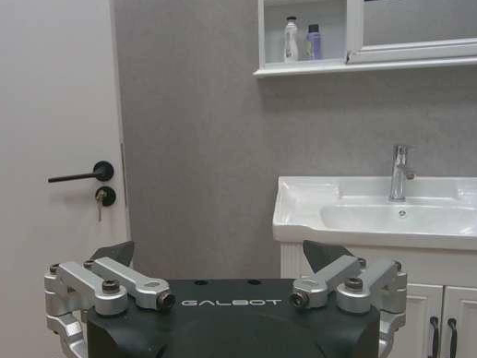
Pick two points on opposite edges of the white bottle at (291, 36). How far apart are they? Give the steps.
True span ≈ 15.2 cm
Endpoints: (291, 17), (291, 62)
Apparent span = 62 - 17 = 45 px
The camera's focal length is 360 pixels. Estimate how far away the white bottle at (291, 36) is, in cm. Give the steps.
Depth = focal length × true span / apparent span = 360 × 15.2 / 45 = 121.6 cm
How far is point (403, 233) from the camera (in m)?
0.850
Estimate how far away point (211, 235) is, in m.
1.465
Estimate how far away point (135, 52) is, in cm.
141.5
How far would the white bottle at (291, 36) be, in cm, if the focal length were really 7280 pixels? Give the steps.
Depth = focal length × true span / apparent span = 7280 × 15.2 / 45 = 2459.0 cm
